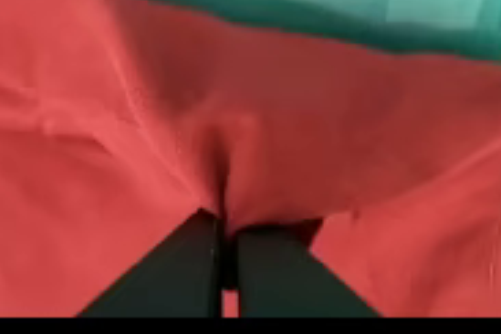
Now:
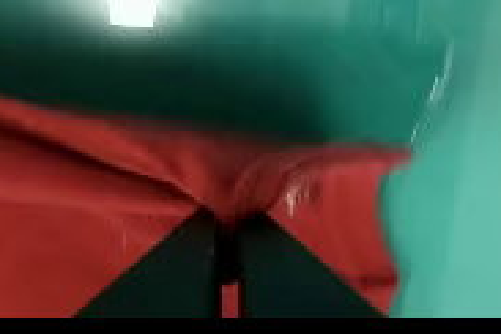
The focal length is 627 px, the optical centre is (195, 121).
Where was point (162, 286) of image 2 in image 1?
on the gripper
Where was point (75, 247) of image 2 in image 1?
out of view
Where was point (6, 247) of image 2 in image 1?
out of view
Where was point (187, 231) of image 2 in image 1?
on the gripper
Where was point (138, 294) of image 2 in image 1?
on the gripper
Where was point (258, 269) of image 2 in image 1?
on the gripper
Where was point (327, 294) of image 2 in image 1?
on the gripper
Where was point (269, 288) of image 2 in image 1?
on the gripper
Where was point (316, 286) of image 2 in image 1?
on the gripper
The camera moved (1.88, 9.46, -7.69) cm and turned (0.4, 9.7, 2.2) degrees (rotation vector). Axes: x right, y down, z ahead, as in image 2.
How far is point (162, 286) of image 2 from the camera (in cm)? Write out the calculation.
Match in image 1: it moves with the camera, so can't triangulate
Depth by eye ≈ 11.6 cm
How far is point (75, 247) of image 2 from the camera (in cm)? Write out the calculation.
Match in image 1: out of view, so can't triangulate
Depth by eye ≈ 27.2 cm
